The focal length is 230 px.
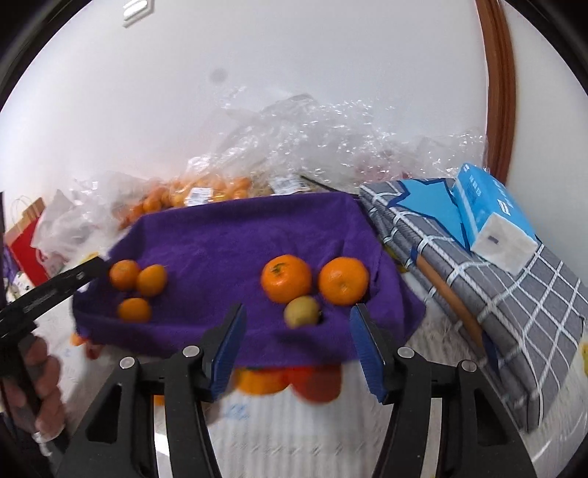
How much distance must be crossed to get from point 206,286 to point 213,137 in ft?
1.069

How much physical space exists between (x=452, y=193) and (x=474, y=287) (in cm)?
21.6

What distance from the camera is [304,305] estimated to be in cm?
17.0

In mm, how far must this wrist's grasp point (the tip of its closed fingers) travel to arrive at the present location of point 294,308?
42

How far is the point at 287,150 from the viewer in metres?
0.366

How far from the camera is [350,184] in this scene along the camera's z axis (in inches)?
12.97

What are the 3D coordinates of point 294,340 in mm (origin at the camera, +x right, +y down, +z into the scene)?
(-3, 59, 141)

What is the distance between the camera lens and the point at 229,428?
0.118 metres

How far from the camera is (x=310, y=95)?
0.353 metres

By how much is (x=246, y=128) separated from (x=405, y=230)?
1.116 feet

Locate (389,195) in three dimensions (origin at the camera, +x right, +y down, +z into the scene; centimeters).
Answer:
(10.7, -6.5, 24.6)

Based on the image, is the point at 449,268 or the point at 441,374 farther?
the point at 449,268

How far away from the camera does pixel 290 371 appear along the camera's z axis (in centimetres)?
15.5

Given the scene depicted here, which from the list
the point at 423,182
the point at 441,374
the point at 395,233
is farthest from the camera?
the point at 423,182

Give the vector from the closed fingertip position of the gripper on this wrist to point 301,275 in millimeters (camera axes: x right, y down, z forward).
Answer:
(2, -16, 56)

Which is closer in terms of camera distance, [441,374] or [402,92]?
[441,374]

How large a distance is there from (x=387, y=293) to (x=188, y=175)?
0.414 m

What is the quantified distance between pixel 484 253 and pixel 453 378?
197 mm

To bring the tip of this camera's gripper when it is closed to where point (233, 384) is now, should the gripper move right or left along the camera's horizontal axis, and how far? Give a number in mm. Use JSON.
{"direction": "left", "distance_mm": 51}

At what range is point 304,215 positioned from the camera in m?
0.303

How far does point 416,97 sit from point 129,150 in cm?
66.0

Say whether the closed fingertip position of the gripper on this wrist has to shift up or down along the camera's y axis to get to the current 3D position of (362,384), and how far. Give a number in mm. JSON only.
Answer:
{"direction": "down", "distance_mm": 61}

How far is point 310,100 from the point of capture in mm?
355

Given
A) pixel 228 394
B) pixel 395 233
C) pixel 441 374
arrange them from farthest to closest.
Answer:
pixel 395 233, pixel 228 394, pixel 441 374

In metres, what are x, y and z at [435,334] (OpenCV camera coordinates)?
(0.119, 0.073, 0.161)

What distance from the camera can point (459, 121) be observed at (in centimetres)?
34.6

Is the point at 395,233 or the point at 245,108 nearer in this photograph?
the point at 395,233
